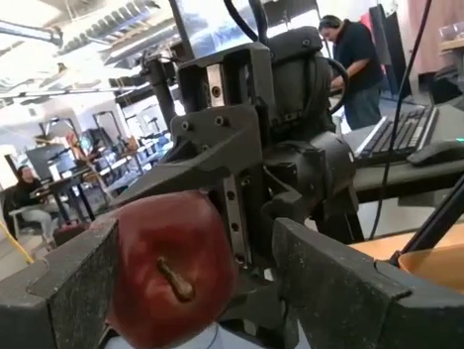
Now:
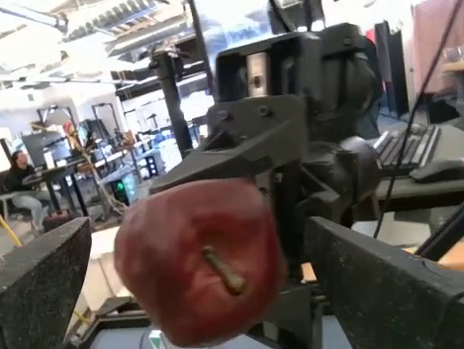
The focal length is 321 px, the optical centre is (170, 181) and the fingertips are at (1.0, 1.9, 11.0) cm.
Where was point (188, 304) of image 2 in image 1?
[143, 313]
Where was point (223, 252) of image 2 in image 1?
[174, 261]
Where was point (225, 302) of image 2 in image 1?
[174, 309]
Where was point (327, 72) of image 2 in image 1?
[288, 75]
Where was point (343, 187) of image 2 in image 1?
[311, 185]
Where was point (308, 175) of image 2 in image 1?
[271, 178]
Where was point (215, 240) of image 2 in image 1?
[167, 251]
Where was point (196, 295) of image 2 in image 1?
[149, 304]
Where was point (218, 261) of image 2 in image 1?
[169, 270]
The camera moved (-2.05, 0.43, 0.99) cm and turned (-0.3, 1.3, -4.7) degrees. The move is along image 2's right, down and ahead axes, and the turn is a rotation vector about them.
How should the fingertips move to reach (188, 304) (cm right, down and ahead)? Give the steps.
In image 1: (143, 313)
Lens distortion: small
Without the rotation = (143, 313) rotated by (0.3, -1.3, 4.7) degrees = (125, 308)
Disparity in x = 125 - 188 = -63 px
Pixels from centre = 125 - 170 = -45 px
Depth = (focal length * move right - pixels from centre * move ahead) / disparity = (321 * (-2.05) - (-45) * 0.99) / (-63) = (-658.05 - (-44.55)) / (-63) = -613.5 / (-63) = 9.7 cm
Right of the camera = (x - centre x) * depth / focal length = (188 - 170) * 9.7 / 321 = 0.5 cm
Down from the camera = (y - centre y) * depth / focal length = (304 - 181) * 9.7 / 321 = 3.7 cm
Offset = (right, down, depth) - fingertips = (0.5, 3.7, 9.7) - (1.0, 1.9, 11.0) = (-0.5, 1.8, -1.3) cm
Is that point where the fingertips would close? maybe
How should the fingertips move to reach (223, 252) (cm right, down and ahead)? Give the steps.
In image 1: (174, 261)
Lens distortion: small
Without the rotation = (174, 261) rotated by (0.3, -1.3, 4.7) degrees = (160, 259)
Disparity in x = 160 - 223 = -63 px
Pixels from centre = 160 - 170 = -10 px
Depth = (focal length * move right - pixels from centre * move ahead) / disparity = (321 * (-2.05) - (-10) * 0.99) / (-63) = (-658.05 - (-9.9)) / (-63) = -648.15 / (-63) = 10.3 cm
Right of the camera = (x - centre x) * depth / focal length = (223 - 170) * 10.3 / 321 = 1.7 cm
Down from the camera = (y - centre y) * depth / focal length = (252 - 181) * 10.3 / 321 = 2.3 cm
Offset = (right, down, depth) - fingertips = (1.7, 2.3, 10.3) - (1.0, 1.9, 11.0) = (0.7, 0.4, -0.7) cm
Is that point where the fingertips would close? yes
